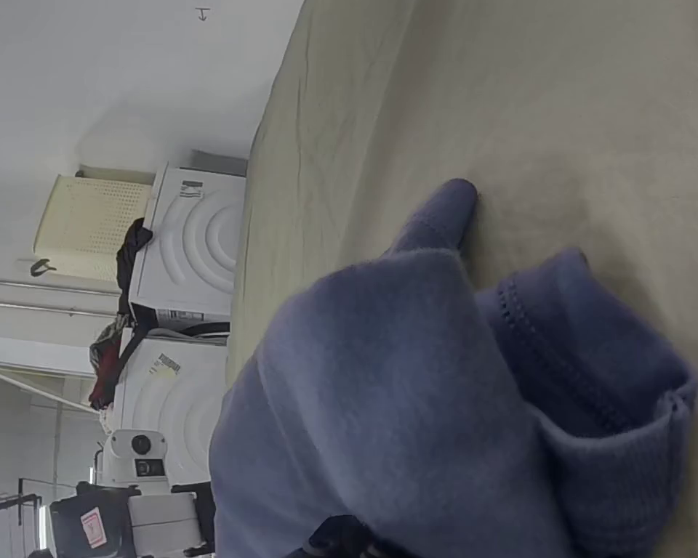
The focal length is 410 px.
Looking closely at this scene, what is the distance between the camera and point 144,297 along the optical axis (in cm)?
119.7

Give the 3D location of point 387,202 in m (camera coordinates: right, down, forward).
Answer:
(0.014, -0.029, 0.155)

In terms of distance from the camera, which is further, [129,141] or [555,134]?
[129,141]

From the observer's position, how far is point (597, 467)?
0.050m

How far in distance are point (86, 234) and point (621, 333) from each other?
1.732 metres

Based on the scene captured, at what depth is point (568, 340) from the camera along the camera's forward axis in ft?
0.205

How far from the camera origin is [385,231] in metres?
0.152

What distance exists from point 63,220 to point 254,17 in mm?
1056

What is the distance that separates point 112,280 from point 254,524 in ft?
5.859

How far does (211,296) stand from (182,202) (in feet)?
1.233

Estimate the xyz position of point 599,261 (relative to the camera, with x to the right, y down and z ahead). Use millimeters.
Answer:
(44, -4, 65)

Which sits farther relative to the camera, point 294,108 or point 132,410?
point 132,410

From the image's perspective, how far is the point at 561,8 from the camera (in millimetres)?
75

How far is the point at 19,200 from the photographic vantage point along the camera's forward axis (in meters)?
1.679

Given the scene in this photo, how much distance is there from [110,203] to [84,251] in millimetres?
226

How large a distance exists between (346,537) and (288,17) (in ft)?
4.076

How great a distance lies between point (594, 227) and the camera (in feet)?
0.217

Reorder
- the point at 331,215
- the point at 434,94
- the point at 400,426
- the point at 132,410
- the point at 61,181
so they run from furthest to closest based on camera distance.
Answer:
the point at 61,181 → the point at 132,410 → the point at 331,215 → the point at 434,94 → the point at 400,426

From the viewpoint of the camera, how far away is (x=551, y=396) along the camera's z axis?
6.4cm

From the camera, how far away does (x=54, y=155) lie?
57.00 inches

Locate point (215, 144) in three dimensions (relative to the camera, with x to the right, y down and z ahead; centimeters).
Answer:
(-51.0, -53.0, 150.6)

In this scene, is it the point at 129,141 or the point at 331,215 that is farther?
the point at 129,141

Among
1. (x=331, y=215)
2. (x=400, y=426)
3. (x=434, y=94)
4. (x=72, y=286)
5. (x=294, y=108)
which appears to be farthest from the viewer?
(x=72, y=286)
